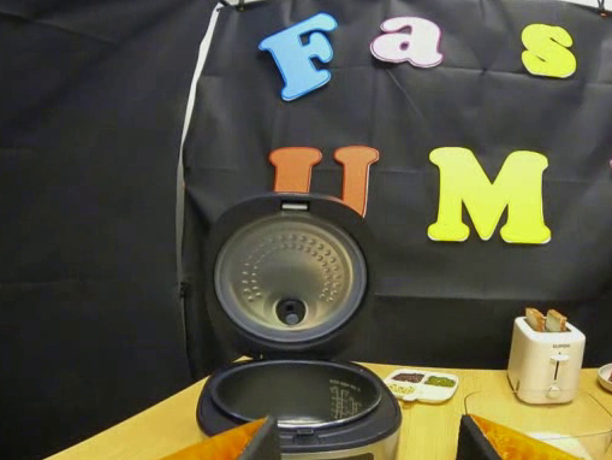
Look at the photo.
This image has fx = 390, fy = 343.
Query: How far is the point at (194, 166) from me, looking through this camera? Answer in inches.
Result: Its depth is about 46.4 in.
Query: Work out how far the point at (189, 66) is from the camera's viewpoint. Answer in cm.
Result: 116.7 cm.
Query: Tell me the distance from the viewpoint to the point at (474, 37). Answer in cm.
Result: Approximately 98.4 cm.
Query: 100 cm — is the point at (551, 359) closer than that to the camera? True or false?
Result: True.
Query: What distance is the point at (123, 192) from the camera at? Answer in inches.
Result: Close to 40.5 in.
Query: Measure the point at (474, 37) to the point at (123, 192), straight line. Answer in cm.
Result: Around 117.3 cm.
